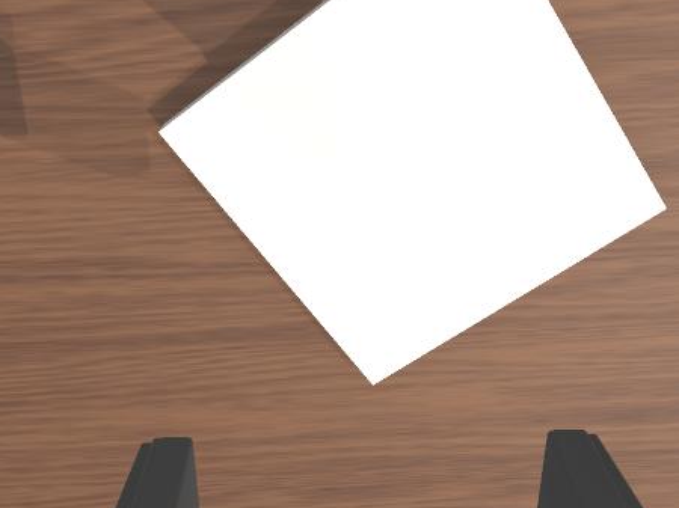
- Checking: how far is the point at (130, 142) from my camera right now, in cm? Digits only.
= 23.5
- Please tell me the depth of the point at (518, 42) as seen from the camera. (Unit: cm) Digits only.
= 21.6
- How far are the tile at (418, 146) and the point at (483, 0) from each other, in cm? Digits only.
= 4.4
- Find the depth of the tile at (418, 146). (Unit: cm) Digits only.
= 22.8
- distance from the point at (442, 5) to the point at (130, 142), in cm? Digits only.
= 10.0
- Looking at this photo, would you say the point at (150, 400) is nearer to the camera than the point at (483, 0)?
= nope
- If I'm looking through this camera, how far away is the point at (610, 159), in cm? Digits only.
= 23.1
- Determine the distance from the point at (49, 371) to the point at (518, 42). (Unit: cm) Digits only.
= 18.8
